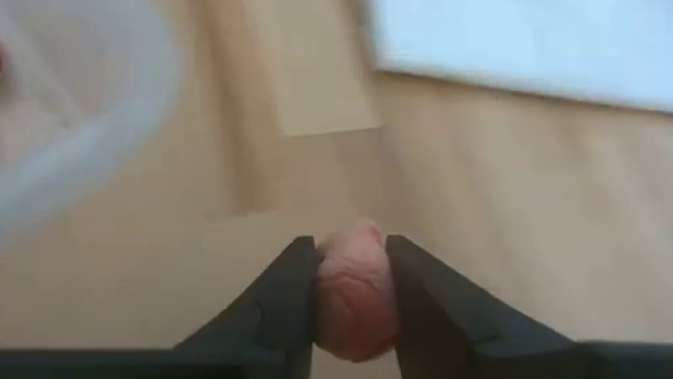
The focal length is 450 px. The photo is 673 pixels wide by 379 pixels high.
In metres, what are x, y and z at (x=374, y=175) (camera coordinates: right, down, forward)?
(0.014, -0.006, 0.168)

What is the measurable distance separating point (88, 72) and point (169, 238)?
0.221 ft

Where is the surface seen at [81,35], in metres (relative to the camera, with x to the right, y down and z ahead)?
(-0.092, -0.056, 0.153)

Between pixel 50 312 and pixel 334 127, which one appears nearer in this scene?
pixel 50 312

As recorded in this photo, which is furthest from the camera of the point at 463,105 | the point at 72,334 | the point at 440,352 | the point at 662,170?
the point at 662,170

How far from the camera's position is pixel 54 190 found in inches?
5.10

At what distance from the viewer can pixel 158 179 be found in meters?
0.14

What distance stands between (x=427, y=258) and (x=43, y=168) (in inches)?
4.62

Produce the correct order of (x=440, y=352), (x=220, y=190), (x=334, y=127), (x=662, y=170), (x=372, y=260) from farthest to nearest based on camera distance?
(x=662, y=170), (x=334, y=127), (x=220, y=190), (x=372, y=260), (x=440, y=352)

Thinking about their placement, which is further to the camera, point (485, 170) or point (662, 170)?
point (662, 170)

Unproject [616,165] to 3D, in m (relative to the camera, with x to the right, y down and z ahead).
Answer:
(0.128, -0.011, 0.210)

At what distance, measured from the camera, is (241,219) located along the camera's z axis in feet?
0.47

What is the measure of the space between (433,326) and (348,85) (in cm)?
12.5

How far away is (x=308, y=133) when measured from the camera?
16.6cm

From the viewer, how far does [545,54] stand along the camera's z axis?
0.717 feet

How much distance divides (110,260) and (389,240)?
0.08 meters

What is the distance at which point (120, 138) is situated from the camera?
0.14 meters

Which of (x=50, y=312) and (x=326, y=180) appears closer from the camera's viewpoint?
(x=50, y=312)

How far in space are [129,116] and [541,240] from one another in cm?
16.0

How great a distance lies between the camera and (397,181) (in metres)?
0.17

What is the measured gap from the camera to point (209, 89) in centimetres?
16.1

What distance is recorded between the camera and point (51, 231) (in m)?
0.12

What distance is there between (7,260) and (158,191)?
4.5cm
